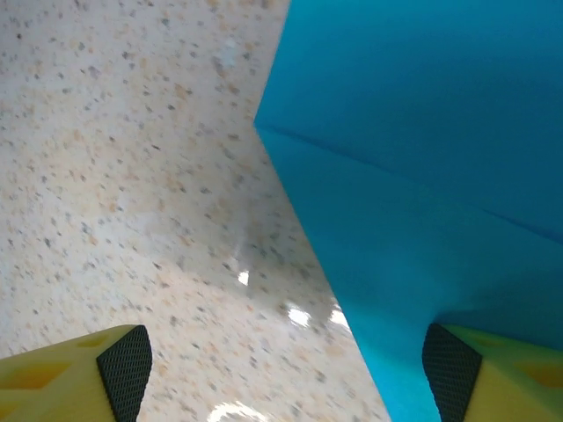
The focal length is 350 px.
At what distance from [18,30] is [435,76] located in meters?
0.158

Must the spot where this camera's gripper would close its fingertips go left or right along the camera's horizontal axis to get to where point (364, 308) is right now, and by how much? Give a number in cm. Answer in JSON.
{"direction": "right", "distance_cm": 2.2}

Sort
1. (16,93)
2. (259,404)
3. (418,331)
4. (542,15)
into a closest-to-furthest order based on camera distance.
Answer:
1. (542,15)
2. (418,331)
3. (259,404)
4. (16,93)

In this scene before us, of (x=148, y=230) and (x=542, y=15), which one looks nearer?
(x=542, y=15)

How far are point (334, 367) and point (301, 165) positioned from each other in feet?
0.209

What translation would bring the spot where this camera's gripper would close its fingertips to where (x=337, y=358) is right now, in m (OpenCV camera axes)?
(0.016, 0.010, 0.014)

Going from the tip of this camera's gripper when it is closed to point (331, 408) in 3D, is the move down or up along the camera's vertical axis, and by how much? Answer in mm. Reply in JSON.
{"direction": "down", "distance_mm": 28}

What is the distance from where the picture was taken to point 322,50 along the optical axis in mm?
92

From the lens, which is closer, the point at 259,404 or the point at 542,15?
the point at 542,15

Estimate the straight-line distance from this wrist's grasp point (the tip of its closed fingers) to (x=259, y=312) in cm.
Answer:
2.4

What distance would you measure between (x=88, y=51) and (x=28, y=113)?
0.145 feet

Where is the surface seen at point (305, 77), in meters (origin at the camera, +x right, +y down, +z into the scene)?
(0.006, -0.038, 0.095)

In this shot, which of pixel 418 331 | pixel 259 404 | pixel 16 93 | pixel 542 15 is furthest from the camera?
pixel 16 93

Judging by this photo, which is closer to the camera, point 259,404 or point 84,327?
point 259,404

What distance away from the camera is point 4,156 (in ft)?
0.508

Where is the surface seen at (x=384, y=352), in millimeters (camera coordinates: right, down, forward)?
(30, 40, 100)

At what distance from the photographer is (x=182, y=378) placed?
0.442 ft

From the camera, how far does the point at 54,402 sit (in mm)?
57

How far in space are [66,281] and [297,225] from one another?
116 millimetres

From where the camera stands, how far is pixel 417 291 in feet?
0.303

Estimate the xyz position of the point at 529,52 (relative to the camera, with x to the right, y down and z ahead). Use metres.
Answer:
(0.054, -0.035, 0.074)

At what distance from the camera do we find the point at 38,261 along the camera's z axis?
15.9 cm

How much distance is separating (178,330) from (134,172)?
0.061 metres

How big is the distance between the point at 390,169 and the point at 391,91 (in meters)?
0.020

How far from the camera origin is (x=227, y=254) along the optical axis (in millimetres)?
116

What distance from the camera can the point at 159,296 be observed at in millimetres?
132

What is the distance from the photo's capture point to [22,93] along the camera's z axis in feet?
0.469
